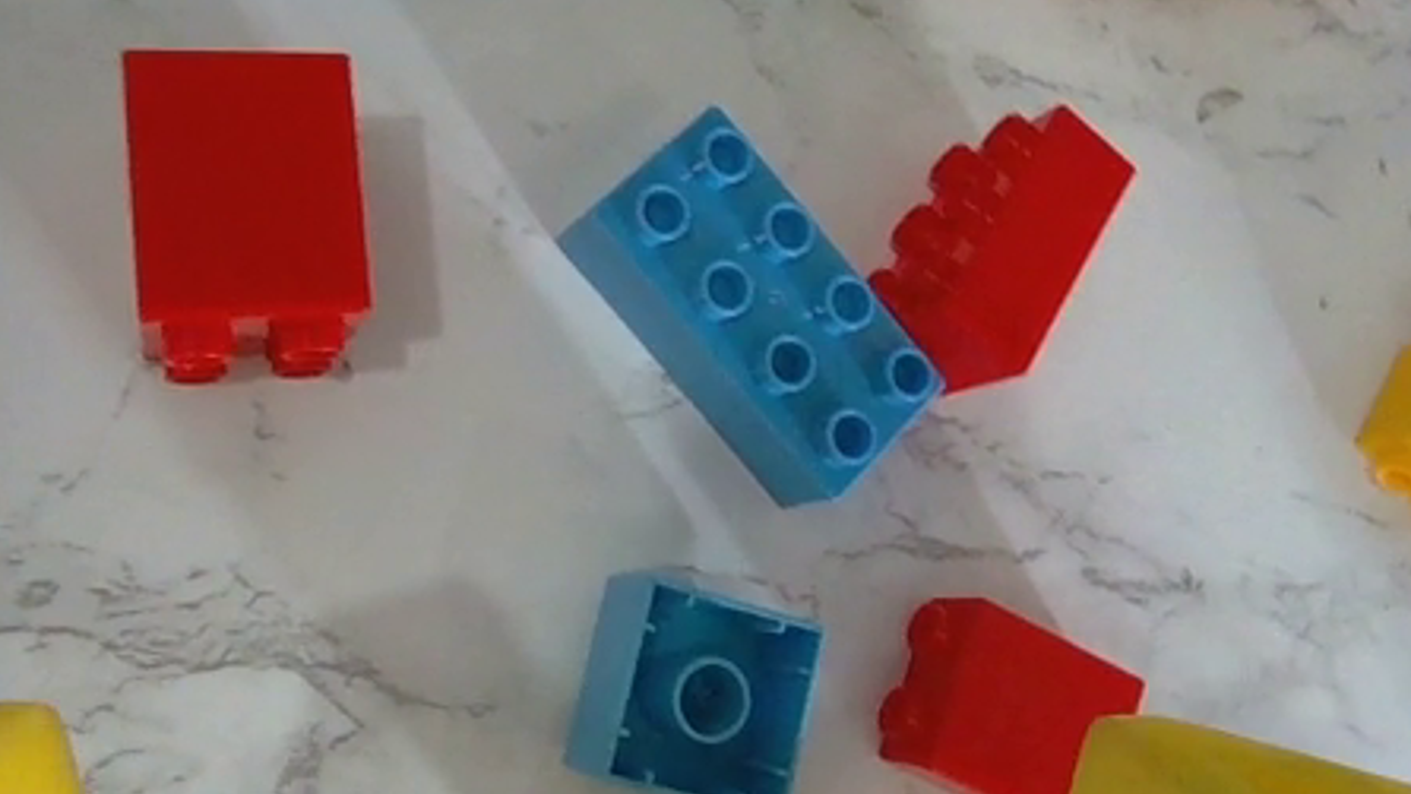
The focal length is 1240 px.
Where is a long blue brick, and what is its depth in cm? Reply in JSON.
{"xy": [757, 302], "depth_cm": 20.7}
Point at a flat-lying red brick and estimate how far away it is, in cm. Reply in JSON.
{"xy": [245, 207], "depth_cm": 17.1}
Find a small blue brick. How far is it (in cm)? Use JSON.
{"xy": [694, 697], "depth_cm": 20.0}
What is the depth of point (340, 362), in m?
0.20
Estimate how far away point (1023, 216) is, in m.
0.21
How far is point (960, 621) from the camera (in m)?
0.22
